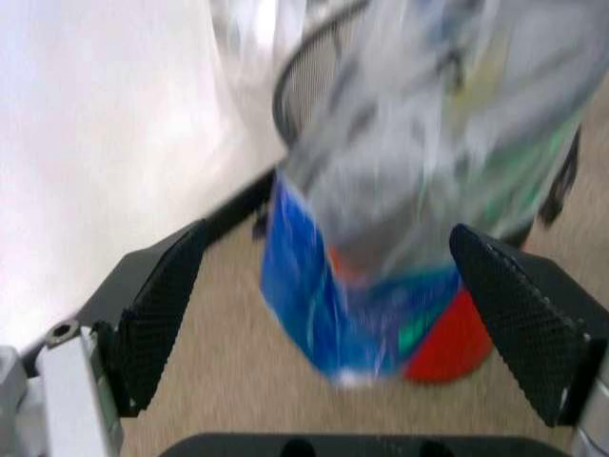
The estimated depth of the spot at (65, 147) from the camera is 0.430 metres.
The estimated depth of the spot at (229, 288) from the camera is 0.528 metres.
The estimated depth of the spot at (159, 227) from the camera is 0.552 metres.
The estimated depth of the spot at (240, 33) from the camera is 0.472 metres.
